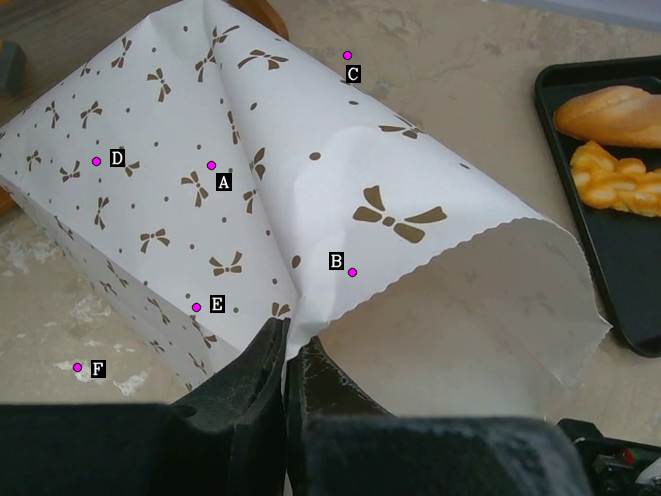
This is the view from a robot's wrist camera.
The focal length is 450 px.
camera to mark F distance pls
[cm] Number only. 35.3
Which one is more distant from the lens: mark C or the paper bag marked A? mark C
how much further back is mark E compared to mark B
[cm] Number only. 6.6
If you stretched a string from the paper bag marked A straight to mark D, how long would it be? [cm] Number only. 7.6
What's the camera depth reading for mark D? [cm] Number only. 23.2
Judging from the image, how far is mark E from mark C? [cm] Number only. 38.4
